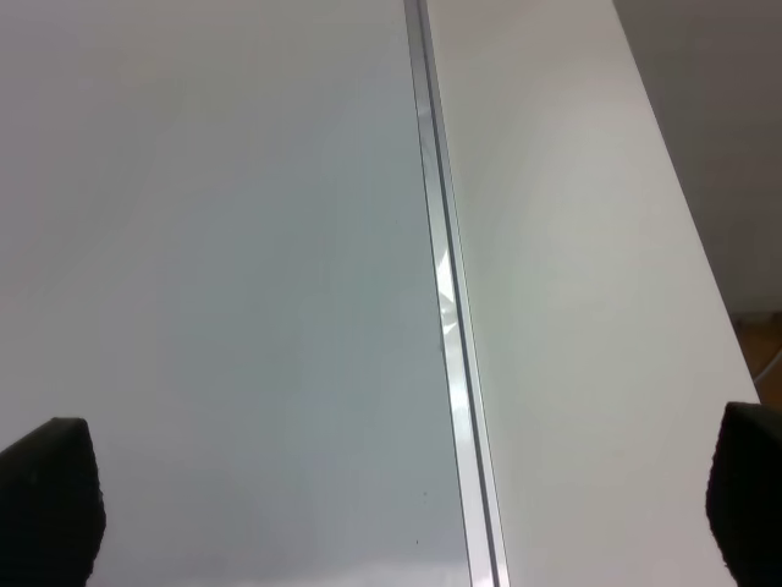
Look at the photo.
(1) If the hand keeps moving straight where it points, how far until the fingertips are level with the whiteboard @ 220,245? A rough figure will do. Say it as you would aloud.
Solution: thirteen inches
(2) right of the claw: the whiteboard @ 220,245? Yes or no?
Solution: no
